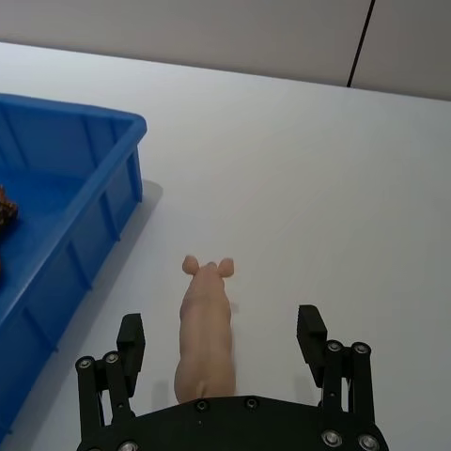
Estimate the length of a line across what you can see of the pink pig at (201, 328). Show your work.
Actual size ~ 2.7 cm
Edge pixels: (179, 329), (232, 328)
Apparent size = sqrt((232 - 179)**2 + (329 - 328)**2) = 53 px
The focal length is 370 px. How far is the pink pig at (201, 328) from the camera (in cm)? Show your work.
Distance = focal length * actual size / apparent size = 370 * 2.7 / 53 = 18.8 cm
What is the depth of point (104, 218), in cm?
25.9
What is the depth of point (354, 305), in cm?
25.9
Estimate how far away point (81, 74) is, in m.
0.481
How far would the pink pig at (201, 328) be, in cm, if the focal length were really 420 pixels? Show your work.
Distance = focal length * actual size / apparent size = 420 * 2.7 / 53 = 21.4 cm
